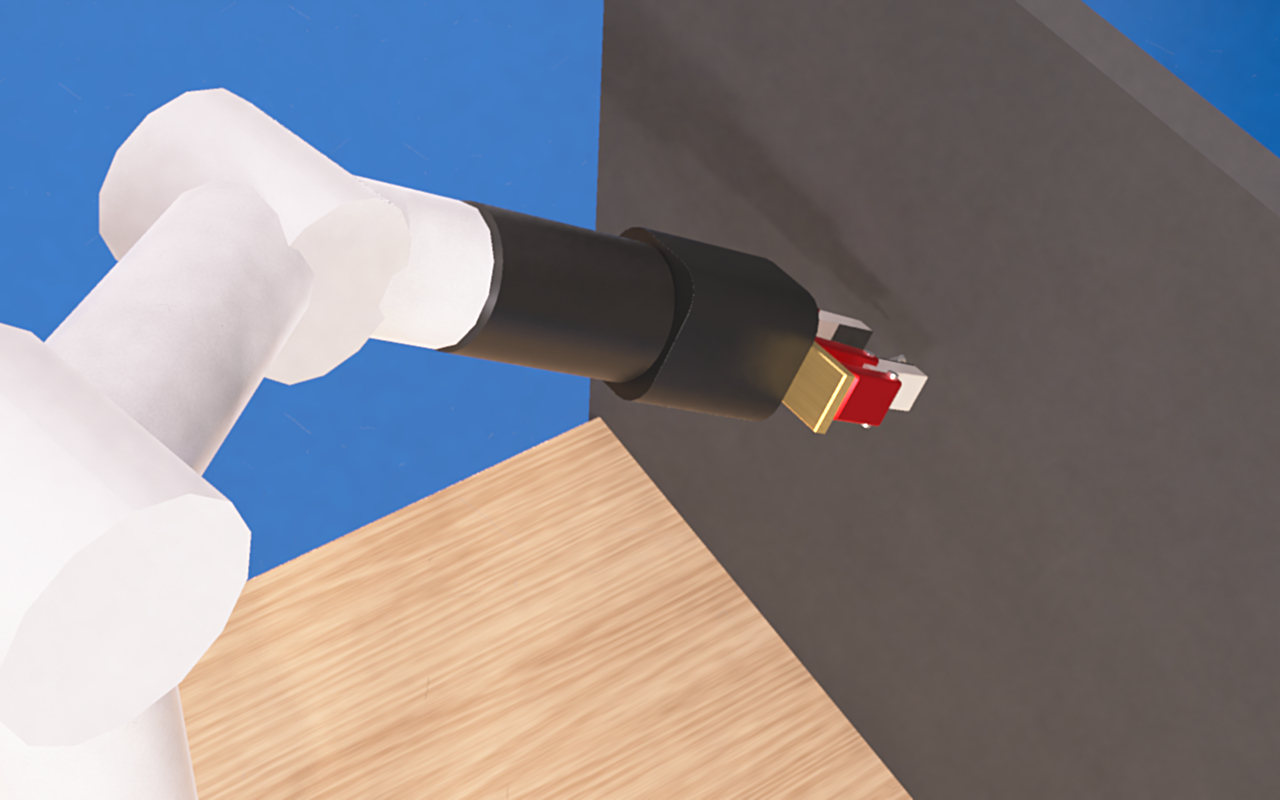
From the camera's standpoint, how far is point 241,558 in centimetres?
39.4

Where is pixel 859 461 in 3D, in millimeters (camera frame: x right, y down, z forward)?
(102, 28, 863)

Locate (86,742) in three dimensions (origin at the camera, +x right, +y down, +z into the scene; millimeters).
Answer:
(-122, 75, 409)

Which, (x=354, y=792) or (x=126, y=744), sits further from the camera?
(x=354, y=792)

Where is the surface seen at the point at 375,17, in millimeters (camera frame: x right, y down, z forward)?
(-405, -586, 2854)

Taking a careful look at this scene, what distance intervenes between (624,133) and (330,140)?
1.801 metres

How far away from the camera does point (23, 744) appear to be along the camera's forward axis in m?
0.407

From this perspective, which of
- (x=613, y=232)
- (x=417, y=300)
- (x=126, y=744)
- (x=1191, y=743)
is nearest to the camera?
(x=126, y=744)

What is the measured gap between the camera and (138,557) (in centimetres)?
36.5

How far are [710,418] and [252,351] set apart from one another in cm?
53.4

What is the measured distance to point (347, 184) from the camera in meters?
0.529

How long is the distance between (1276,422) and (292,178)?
1.069ft

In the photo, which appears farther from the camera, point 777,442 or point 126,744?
point 777,442

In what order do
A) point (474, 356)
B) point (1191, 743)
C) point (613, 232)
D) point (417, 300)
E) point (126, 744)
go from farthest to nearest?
point (613, 232) > point (1191, 743) > point (474, 356) > point (417, 300) > point (126, 744)

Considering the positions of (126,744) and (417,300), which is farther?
(417,300)

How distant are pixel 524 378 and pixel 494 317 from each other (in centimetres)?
180.6

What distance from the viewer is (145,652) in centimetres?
38.5

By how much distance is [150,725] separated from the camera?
1.389ft

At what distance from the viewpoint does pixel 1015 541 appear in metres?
0.775

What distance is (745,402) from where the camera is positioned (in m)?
0.668

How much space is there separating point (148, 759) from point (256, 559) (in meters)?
1.790

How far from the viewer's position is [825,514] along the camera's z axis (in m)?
0.914

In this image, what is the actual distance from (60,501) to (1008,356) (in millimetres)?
450
